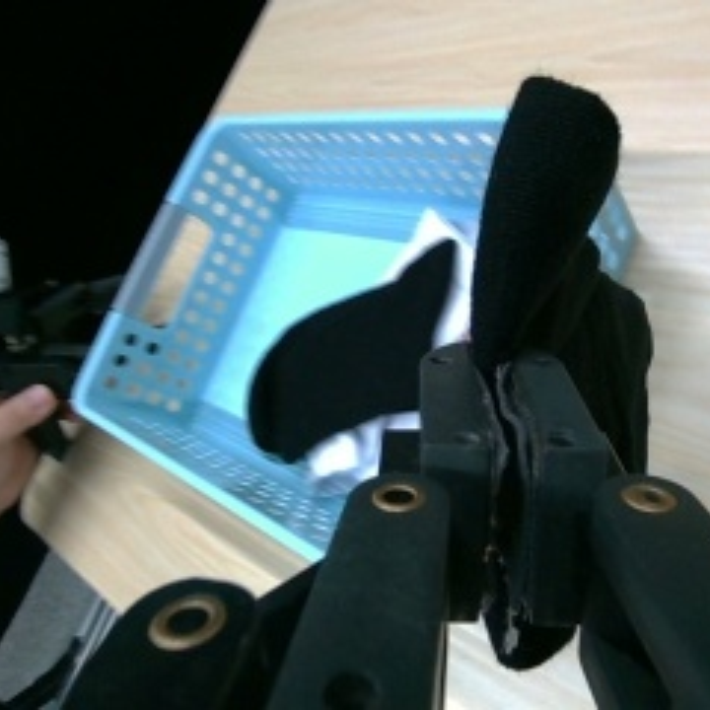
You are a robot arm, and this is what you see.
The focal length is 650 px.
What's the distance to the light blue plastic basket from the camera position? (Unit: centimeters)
47

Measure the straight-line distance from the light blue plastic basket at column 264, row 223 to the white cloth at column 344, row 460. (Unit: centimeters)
21

